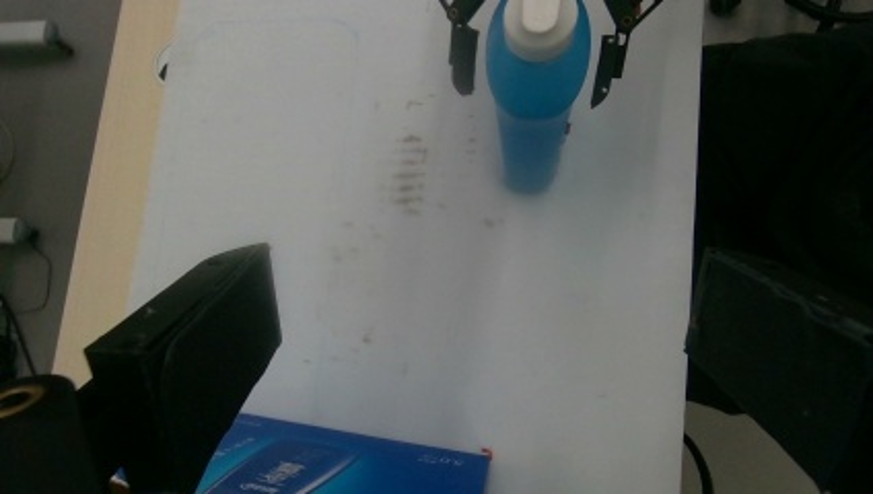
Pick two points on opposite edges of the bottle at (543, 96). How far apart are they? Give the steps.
True span ≈ 4.1 cm
Opposite edges: (493, 96), (575, 96)
Span in the image = 575 - 493 = 82 px
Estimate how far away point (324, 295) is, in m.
0.398
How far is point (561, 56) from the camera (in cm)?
20.5
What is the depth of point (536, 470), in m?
0.350
